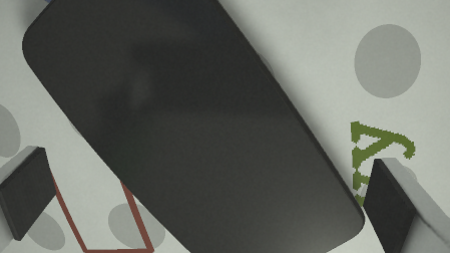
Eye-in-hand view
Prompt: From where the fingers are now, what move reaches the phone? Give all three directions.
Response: 0.3 inches to the left, 0.4 inches up and 1.1 inches forward

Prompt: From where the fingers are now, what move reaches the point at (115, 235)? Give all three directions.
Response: 1.9 inches to the left, 2.2 inches down and 1.3 inches forward

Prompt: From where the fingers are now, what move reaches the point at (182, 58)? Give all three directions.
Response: 0.3 inches to the left, 1.2 inches up and 1.1 inches forward

